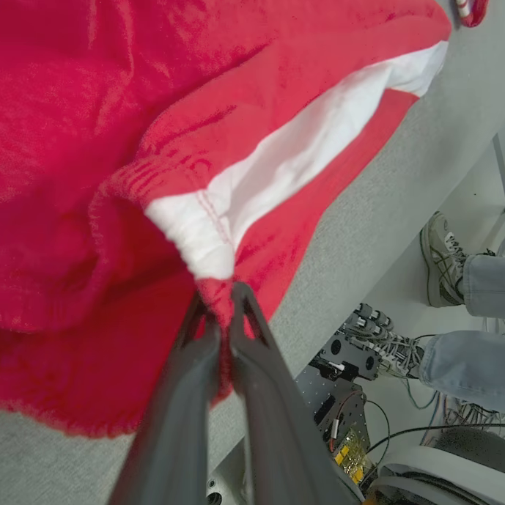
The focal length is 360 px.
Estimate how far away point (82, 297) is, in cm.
13.7
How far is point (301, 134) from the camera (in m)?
0.190
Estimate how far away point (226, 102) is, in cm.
16.1
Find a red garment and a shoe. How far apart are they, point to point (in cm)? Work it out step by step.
Red garment: at (9, 126), depth ≈ 12.6 cm
Shoe: at (442, 252), depth ≈ 93.2 cm
Gap across the image ≈ 63.1 cm
Depth gap = 93.2 − 12.6 = 80.6 cm
Total distance = √(gap across the image² + depth gap²) = √(63.1² + 80.6²) = 102.4 cm
